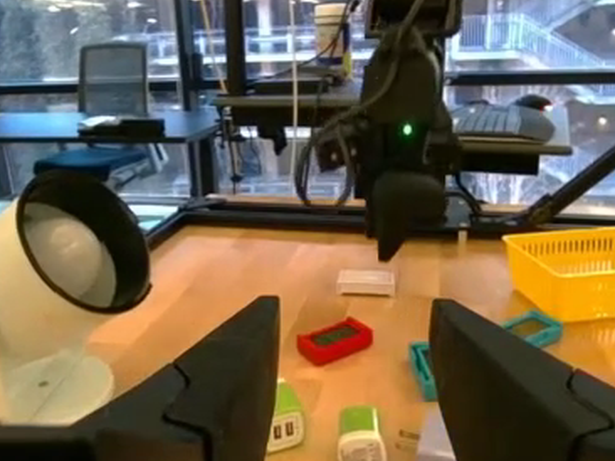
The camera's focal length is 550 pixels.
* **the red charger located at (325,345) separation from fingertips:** 37.8 centimetres
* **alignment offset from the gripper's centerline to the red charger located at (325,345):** right: 0.8 centimetres, down: 20.6 centimetres
